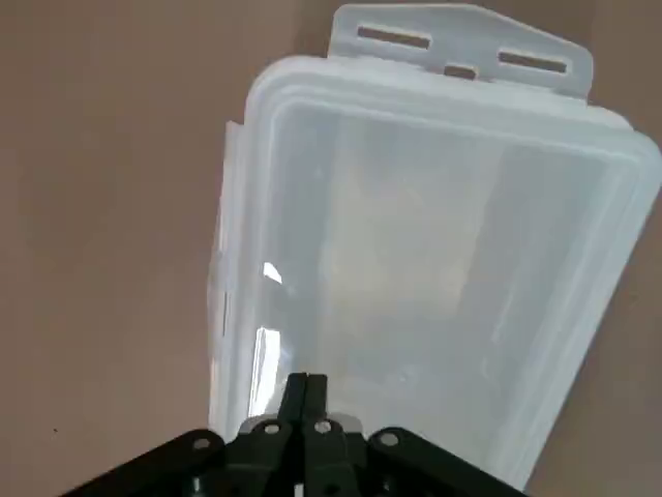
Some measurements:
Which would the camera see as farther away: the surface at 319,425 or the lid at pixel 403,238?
the lid at pixel 403,238
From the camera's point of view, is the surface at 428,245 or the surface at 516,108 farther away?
the surface at 428,245
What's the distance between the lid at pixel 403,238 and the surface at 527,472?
6.0 in
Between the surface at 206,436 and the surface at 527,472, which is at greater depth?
the surface at 527,472
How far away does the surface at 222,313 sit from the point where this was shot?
8.0 in
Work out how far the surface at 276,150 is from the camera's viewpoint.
8.2 in
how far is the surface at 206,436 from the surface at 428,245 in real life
7.2 in
